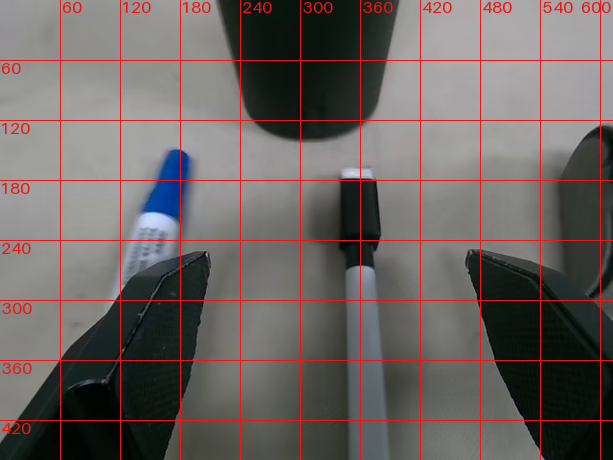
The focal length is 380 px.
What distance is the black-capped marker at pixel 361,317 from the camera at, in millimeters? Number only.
106
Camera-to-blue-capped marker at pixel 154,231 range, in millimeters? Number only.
120
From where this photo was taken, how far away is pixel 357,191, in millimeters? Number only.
126
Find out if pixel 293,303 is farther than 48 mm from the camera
yes
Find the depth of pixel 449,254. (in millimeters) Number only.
122
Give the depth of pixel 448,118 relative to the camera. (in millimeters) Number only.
160
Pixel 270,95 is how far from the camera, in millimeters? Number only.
139
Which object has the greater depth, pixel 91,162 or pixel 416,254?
pixel 91,162
